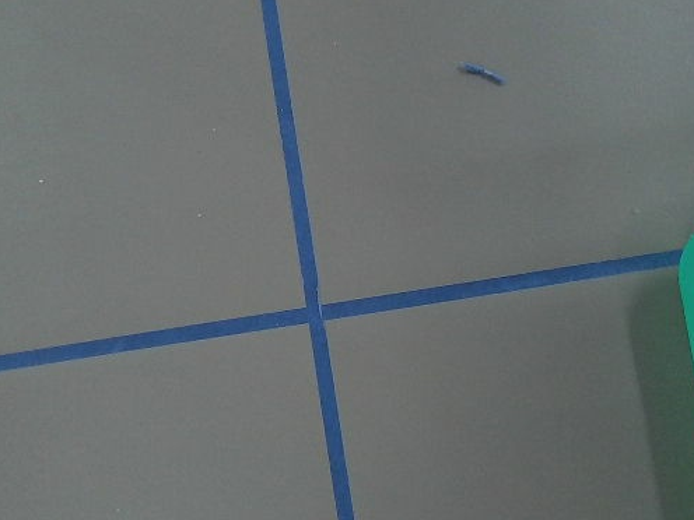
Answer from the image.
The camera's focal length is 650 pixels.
1. distance camera the spot at x=100, y=297
Give it in mm. Just the number.
411
2. is the spot at x=332, y=65 further away than 1000 millimeters from cam
nope
3. What distance separates the spot at x=49, y=436 from the camera (mm)? Just the number.
399
4. Would the spot at x=624, y=277 be more than 300 millimeters from the camera in this shot?
yep
